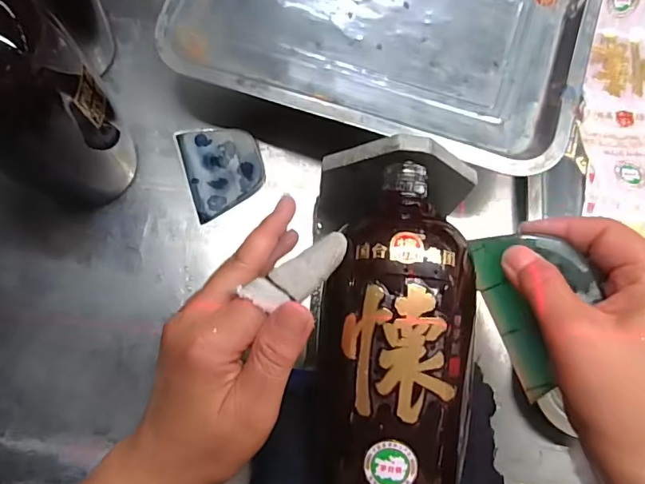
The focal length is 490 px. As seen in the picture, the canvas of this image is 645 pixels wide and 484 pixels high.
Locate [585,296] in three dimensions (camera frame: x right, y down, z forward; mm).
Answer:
(141, 29, 260)

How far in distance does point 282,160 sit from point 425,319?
21.8 cm

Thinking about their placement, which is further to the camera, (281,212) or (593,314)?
(281,212)

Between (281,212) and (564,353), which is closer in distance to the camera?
(564,353)

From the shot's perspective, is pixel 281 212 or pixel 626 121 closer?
pixel 281 212

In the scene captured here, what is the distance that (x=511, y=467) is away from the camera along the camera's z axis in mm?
356

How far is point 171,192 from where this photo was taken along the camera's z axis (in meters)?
0.397

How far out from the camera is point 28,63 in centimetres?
25.9

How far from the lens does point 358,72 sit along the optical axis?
0.371m

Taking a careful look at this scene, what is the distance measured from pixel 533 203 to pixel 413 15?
0.177m

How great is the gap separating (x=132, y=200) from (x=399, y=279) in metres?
0.250

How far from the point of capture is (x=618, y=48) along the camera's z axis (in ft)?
1.437

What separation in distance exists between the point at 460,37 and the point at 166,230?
0.277 meters

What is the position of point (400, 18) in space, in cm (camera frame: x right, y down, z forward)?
(6.2, -17.7, 38.5)

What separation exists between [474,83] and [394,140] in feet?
0.449

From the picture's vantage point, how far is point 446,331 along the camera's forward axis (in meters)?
0.242

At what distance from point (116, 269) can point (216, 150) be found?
0.123 m

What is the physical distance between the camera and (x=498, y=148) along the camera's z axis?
35.5 centimetres

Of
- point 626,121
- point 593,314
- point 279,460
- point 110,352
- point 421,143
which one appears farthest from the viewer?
point 626,121

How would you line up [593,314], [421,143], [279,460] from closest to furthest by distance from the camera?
[593,314]
[421,143]
[279,460]

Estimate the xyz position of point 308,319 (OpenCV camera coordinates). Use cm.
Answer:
(-0.7, 3.6, 22.8)

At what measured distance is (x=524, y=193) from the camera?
392 millimetres

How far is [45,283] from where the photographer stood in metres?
0.373
